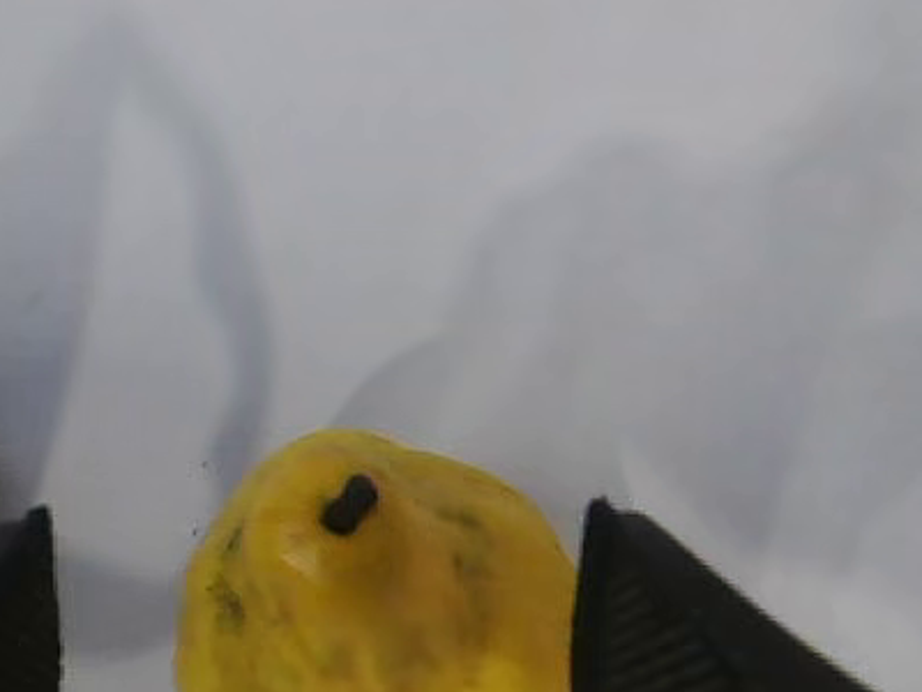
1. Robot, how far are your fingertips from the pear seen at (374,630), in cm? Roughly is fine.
Approximately 4 cm.
